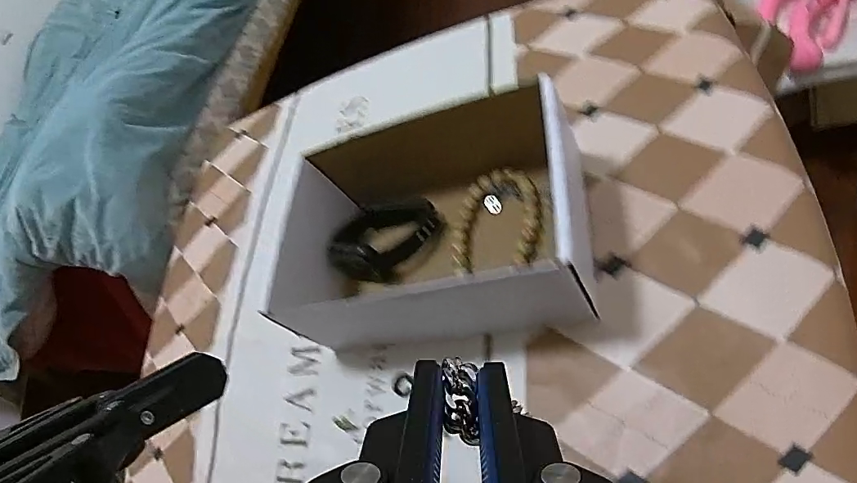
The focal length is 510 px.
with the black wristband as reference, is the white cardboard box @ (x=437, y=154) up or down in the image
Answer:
up
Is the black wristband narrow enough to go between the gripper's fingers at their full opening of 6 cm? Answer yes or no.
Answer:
no
